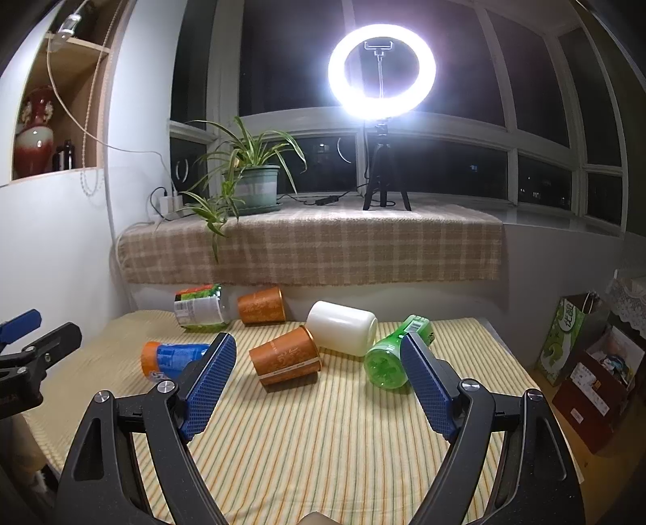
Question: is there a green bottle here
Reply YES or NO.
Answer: YES.

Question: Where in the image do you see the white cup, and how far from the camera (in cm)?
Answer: (342, 327), 34.7cm

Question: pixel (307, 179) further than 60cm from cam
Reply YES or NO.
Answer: YES.

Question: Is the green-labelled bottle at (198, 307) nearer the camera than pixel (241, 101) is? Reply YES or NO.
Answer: YES.

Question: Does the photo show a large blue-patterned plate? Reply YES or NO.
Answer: NO.

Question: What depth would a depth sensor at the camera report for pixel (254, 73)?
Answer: 97.0cm.

